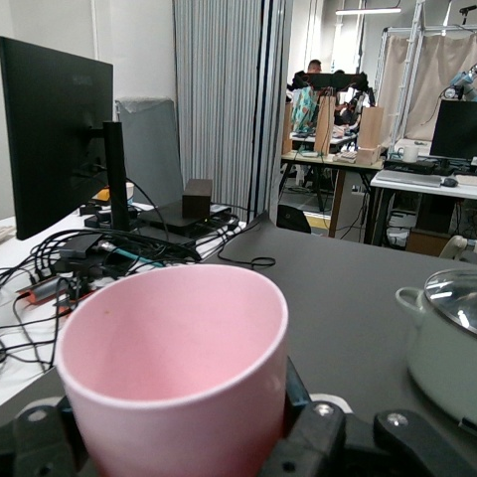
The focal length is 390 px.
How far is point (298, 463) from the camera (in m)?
0.084
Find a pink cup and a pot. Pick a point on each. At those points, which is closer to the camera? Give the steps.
Pink cup: at (172, 355), depth ≈ 15.1 cm
Pot: at (470, 352), depth ≈ 45.2 cm
Depths: 15.1 < 45.2
Answer: pink cup
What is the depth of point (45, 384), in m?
0.541
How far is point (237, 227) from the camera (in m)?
1.163
